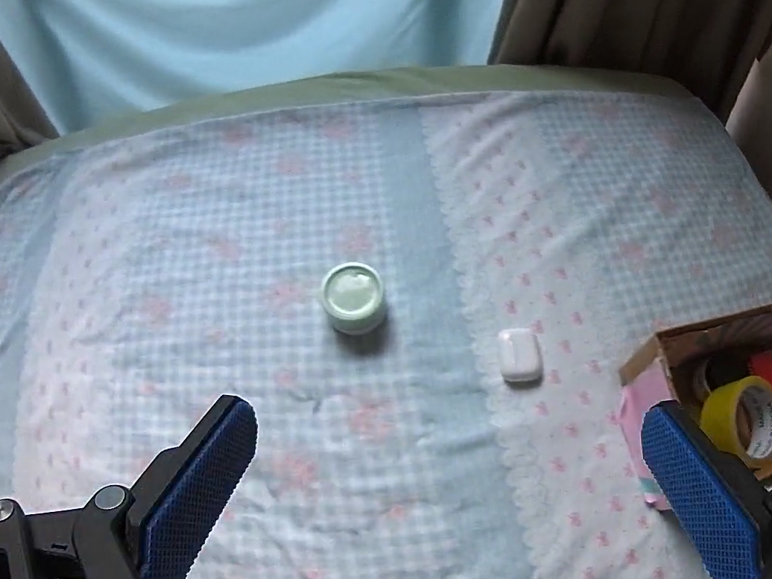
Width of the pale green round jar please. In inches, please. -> 2.7
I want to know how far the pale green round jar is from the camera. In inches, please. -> 18.6
